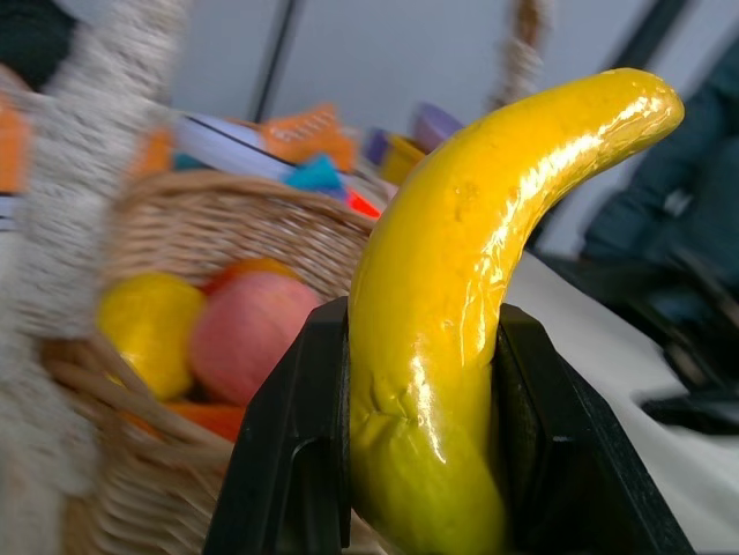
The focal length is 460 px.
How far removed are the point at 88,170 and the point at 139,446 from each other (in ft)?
0.214

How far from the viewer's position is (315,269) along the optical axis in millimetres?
296

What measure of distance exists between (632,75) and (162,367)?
198mm

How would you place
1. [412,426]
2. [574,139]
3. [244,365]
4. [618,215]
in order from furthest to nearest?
[618,215] → [244,365] → [574,139] → [412,426]

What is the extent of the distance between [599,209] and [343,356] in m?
0.910

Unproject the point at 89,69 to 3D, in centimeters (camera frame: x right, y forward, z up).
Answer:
(-5.8, 9.3, 4.3)

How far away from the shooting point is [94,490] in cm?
11.9

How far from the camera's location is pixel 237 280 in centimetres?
21.2

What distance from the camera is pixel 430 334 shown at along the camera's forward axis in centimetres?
6.9

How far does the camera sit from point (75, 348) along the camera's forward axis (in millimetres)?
112

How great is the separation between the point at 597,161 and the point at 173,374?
0.185 m

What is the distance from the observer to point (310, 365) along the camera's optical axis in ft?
0.222

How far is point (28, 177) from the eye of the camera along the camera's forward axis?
102mm

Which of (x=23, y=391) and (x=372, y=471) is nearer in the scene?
(x=372, y=471)

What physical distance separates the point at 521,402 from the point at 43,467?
122 mm

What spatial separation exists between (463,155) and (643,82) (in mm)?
50

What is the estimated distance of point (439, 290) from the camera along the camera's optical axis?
72 millimetres

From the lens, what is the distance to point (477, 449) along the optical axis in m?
0.066

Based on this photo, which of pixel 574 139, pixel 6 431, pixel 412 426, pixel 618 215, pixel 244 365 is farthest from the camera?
pixel 618 215

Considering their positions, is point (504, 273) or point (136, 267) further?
point (136, 267)

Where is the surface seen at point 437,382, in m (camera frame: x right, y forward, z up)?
(0.010, 0.067, -0.015)

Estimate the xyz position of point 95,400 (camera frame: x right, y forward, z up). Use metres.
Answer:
(-0.066, 0.109, -0.029)

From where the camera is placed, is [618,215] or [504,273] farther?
[618,215]
